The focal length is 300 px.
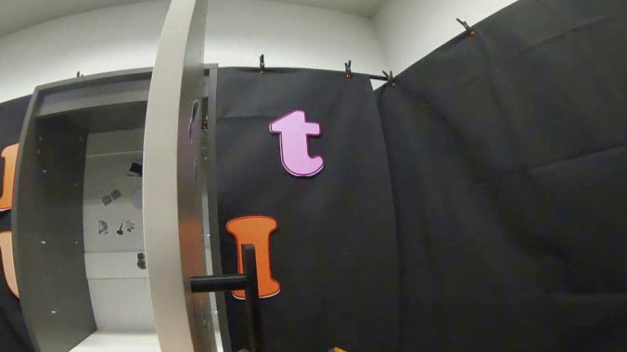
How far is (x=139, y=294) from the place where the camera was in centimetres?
61.1

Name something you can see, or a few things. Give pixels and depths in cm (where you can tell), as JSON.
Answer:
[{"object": "black door handle", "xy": [256, 318]}, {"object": "grey shoe cabinet", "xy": [46, 252], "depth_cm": 41.2}]

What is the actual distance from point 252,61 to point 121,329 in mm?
1399

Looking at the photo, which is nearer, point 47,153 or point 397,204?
point 47,153

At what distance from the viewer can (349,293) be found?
0.983 meters

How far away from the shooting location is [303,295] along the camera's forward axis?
950mm

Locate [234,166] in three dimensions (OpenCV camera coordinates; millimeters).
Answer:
(-271, -44, 1026)

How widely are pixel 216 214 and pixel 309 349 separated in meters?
0.779

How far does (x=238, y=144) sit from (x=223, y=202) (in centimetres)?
24.5

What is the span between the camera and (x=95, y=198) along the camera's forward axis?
0.642 metres

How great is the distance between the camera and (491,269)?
74.7cm

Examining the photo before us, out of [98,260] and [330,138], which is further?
[330,138]

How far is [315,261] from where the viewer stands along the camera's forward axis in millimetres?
995

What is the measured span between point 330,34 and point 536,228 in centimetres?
159.6

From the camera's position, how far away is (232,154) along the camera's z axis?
1037 mm

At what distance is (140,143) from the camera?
722 mm

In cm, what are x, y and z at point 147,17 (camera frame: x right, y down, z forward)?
(-82.3, -102.5, 122.2)
